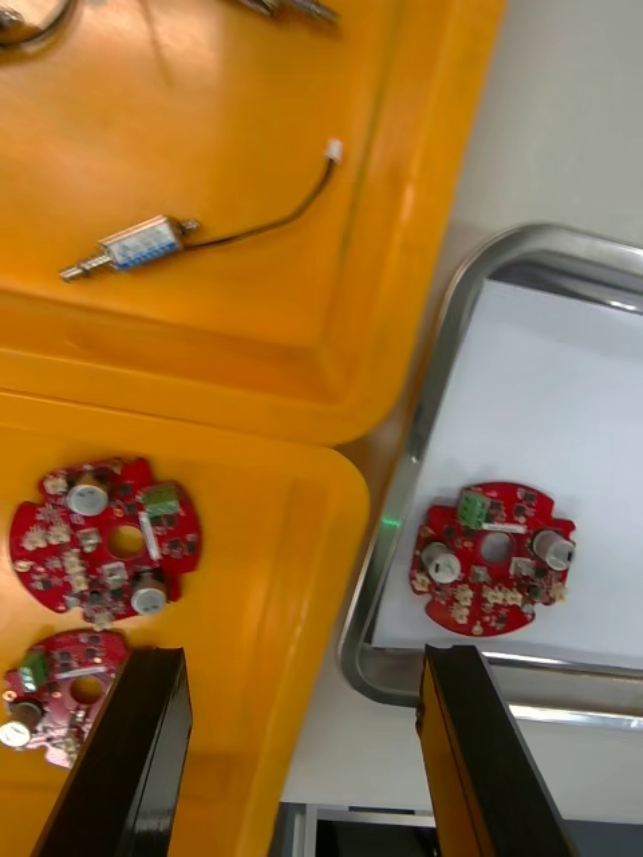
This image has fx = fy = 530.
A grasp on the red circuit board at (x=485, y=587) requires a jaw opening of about 7.9 cm.
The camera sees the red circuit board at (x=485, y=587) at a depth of 28.8 cm.
